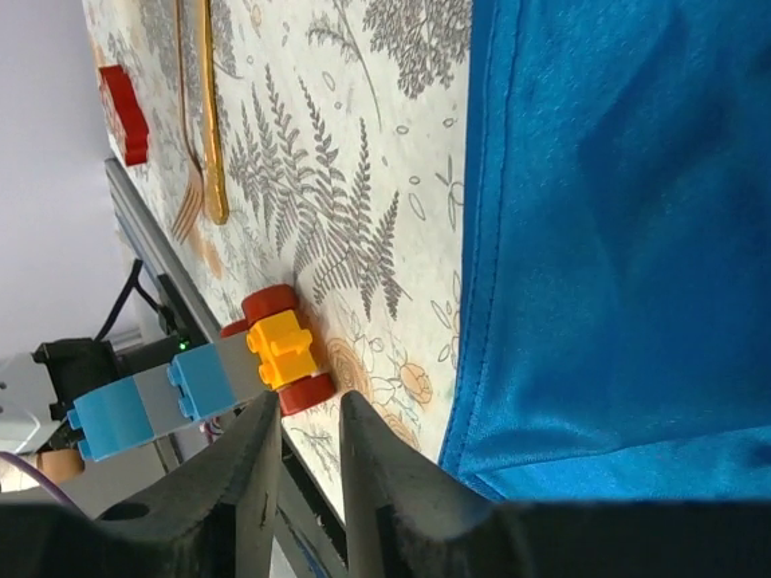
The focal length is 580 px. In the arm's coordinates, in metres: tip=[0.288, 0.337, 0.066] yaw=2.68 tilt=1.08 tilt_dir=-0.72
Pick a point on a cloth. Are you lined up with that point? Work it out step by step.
Cloth: pixel (668, 368)
Where the gripper would land, going straight down: (458, 341)
Offset right in the image ≈ 0.054 m
Offset up in the image ≈ 0.030 m (measured in the arm's xy plane; from this camera angle, the point appears below the landing spot)
Image right, in the arm's axes = (cos(yaw), sin(yaw)) = (cos(2.68), sin(2.68)) = (-0.895, 0.445)
Image up, in the arm's axes = (-sin(yaw), cos(yaw)) = (-0.445, -0.895)
Move = offset right · image right + offset up · image up = 0.054 · (-0.895, 0.445) + 0.030 · (-0.445, -0.895) = (-0.062, -0.003) m
Goal = tip + move = (0.288, 0.337) + (-0.062, -0.003) = (0.226, 0.334) m
Length of the move = √((-0.062)² + (-0.003)²) = 0.062 m
Lined up (within 0.02 m)? 0.062 ≥ 0.02, so no
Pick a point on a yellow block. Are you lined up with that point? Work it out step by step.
Yellow block: pixel (276, 338)
Where the gripper would land, going straight down: (458, 341)
Offset right in the image ≈ -0.101 m
Offset up in the image ≈ -0.062 m
Image right, in the arm's axes = (cos(yaw), sin(yaw)) = (cos(2.68), sin(2.68)) = (-0.895, 0.445)
Image up, in the arm's axes = (-sin(yaw), cos(yaw)) = (-0.445, -0.895)
Move = offset right · image right + offset up · image up = -0.101 · (-0.895, 0.445) + (-0.062) · (-0.445, -0.895) = (0.118, 0.011) m
Goal = tip + move = (0.288, 0.337) + (0.118, 0.011) = (0.406, 0.348) m
Length of the move = √(0.118² + 0.011²) = 0.119 m
Lined up (within 0.02 m)? 0.119 ≥ 0.02, so no
